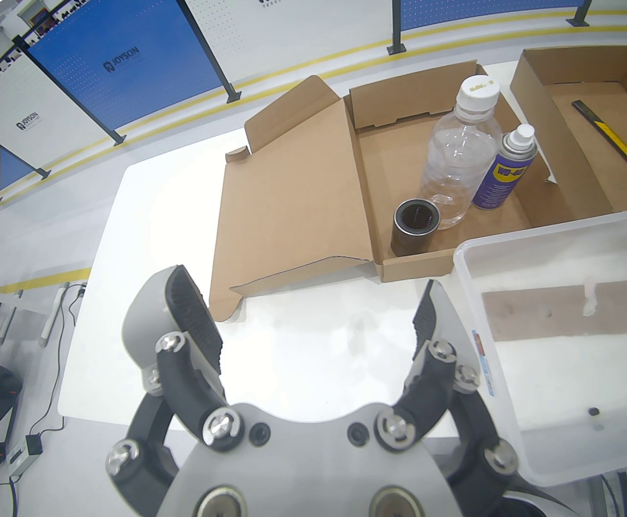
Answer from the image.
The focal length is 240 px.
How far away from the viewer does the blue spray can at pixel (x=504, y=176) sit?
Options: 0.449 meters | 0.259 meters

0.259 meters

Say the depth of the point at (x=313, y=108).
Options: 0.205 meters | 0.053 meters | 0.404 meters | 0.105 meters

0.404 meters

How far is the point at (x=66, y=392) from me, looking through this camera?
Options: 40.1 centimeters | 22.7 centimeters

40.1 centimeters

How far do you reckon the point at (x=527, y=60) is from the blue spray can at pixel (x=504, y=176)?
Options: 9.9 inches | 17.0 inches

9.9 inches

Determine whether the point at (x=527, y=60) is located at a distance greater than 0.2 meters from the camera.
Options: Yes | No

Yes

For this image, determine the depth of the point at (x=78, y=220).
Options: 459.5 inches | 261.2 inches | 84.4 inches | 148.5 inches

84.4 inches

